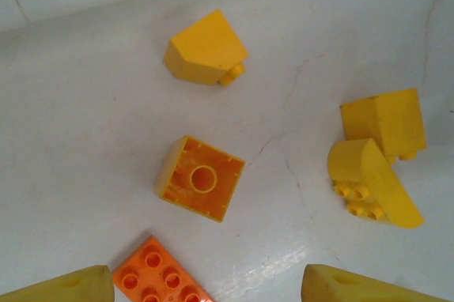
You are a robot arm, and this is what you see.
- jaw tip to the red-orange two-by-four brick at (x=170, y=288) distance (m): 0.082
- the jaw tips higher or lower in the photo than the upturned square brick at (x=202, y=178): lower
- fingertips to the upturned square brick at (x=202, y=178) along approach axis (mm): 62
